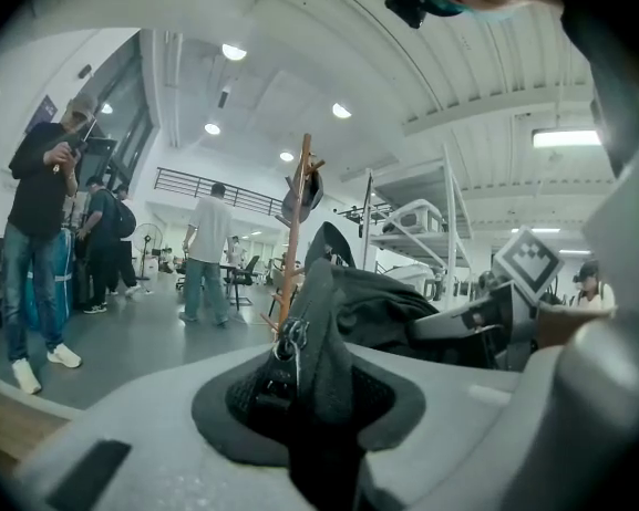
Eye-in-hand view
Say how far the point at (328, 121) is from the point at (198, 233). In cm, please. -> 484.4 centimeters.
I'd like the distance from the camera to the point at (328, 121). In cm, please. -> 423.6 centimeters.
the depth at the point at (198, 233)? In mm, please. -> 1683 millimeters.
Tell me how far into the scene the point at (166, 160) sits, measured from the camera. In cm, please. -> 389.6 centimeters.
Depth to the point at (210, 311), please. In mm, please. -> 2191 millimeters.
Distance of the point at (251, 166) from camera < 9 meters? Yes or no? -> Yes.
